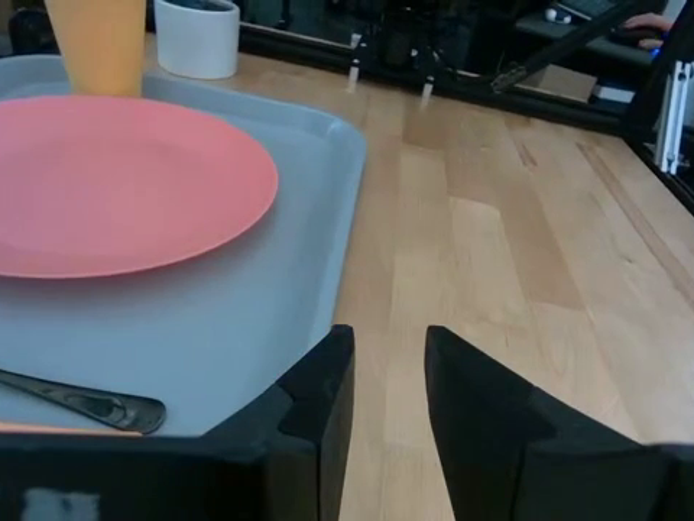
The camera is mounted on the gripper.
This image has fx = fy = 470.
From the lens, the spot at pixel (527, 62) is about six hundred ninety-seven millimetres away.
The spot at pixel (628, 146) is at a depth of seven hundred ten millimetres.
Checking the spot at pixel (448, 337) against the spot at pixel (529, 123), the one with less depth is the spot at pixel (448, 337).
The spot at pixel (333, 93) lies at roughly six hundred thirty millimetres from the camera.
From where the picture was taken, the spot at pixel (362, 184) is about four hundred forty-two millimetres away.
The range from the camera to the spot at pixel (276, 253) is three hundred thirty-one millimetres.
The distance from the spot at pixel (362, 184) to the spot at pixel (527, 62) is four hundred twenty-four millimetres.
